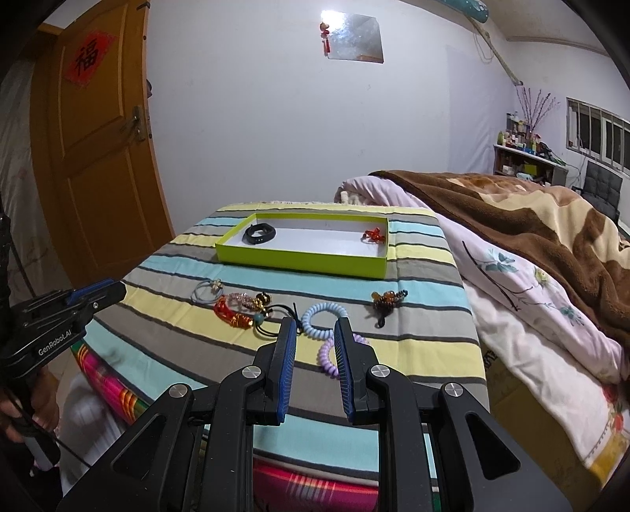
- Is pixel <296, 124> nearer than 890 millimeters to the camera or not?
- Nope.
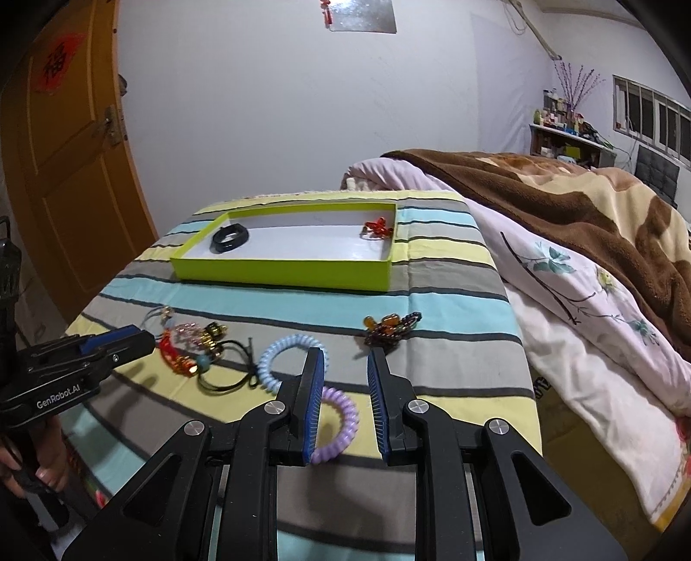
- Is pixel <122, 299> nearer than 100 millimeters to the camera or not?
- Nope.
